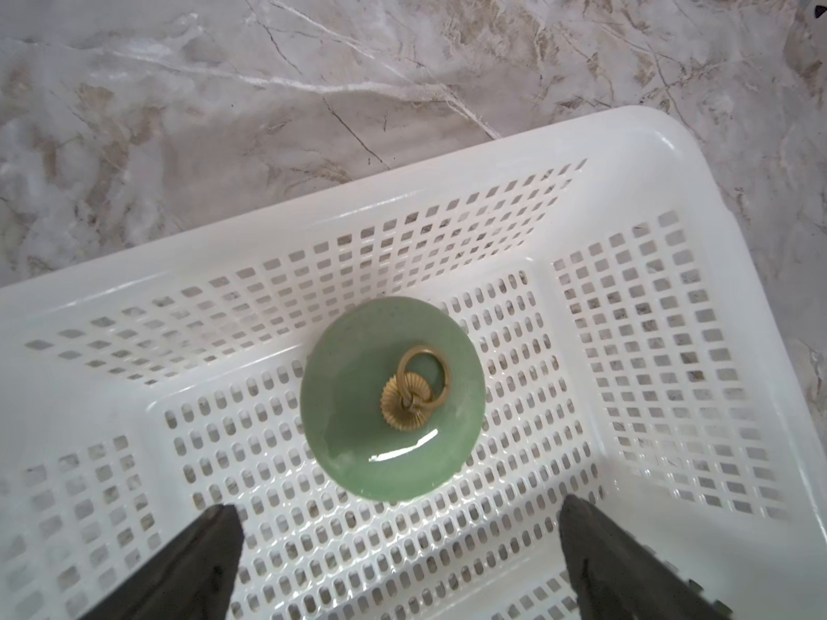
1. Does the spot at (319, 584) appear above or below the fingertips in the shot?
The spot at (319, 584) appears below the fingertips in the shot.
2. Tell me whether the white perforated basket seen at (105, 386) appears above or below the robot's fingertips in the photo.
In the photo, the white perforated basket seen at (105, 386) is above the robot's fingertips.
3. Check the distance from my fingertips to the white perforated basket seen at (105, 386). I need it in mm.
165 mm in a straight line.
